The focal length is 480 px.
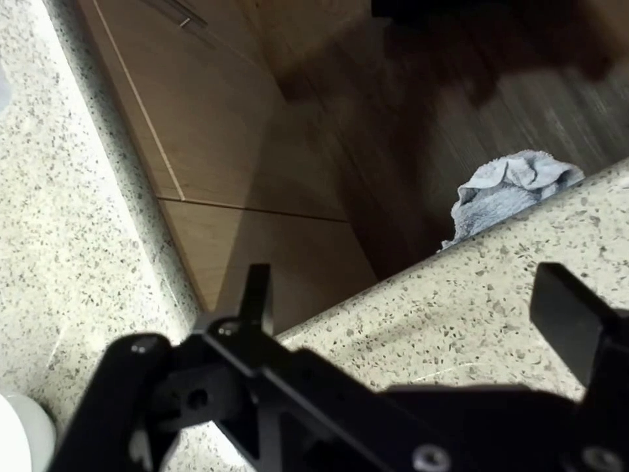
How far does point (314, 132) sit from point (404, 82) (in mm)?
262

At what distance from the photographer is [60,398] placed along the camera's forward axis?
0.452 m

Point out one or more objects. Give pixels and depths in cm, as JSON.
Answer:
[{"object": "grey towel", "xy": [506, 191], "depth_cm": 40.4}, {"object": "counter", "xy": [431, 347], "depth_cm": 33.2}]

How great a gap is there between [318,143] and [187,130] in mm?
684

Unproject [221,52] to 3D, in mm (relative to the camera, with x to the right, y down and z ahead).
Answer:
(-181, -356, 933)

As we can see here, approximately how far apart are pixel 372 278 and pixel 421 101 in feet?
1.526

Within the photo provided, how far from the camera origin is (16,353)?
0.474 meters

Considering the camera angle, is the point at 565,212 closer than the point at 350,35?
Yes

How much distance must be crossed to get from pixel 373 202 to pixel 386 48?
39.2 centimetres

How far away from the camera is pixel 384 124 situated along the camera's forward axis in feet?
4.021

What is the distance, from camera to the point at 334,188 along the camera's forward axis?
1237mm

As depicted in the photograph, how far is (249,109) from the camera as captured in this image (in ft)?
3.009

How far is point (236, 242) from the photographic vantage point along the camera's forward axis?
597 millimetres

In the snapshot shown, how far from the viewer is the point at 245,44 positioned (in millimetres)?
1128

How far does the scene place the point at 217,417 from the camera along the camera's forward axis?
0.116 metres

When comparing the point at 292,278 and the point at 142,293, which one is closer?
the point at 142,293

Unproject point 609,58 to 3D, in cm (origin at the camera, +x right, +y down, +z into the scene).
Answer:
(64.6, -38.9, 105.3)

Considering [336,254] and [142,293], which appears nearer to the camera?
[142,293]
